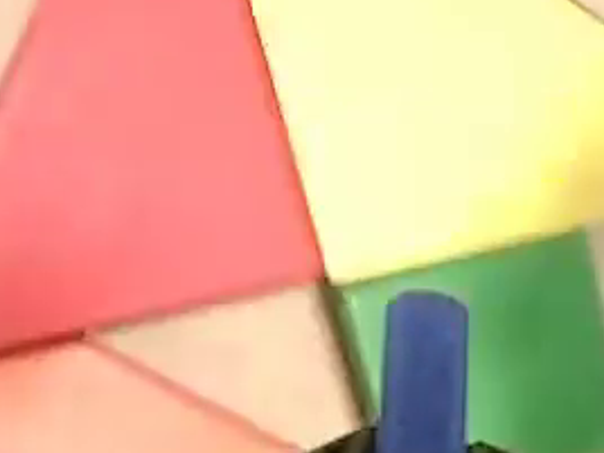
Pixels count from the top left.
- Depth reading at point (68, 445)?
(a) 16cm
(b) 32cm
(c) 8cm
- a
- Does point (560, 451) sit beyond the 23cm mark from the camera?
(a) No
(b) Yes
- a
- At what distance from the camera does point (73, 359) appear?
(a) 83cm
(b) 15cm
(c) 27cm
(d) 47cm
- b
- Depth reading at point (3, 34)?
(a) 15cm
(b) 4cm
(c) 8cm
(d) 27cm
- a
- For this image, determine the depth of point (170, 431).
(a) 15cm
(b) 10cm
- a
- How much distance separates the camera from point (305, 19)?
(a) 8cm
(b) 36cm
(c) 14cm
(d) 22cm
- c
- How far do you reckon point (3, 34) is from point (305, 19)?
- 4cm
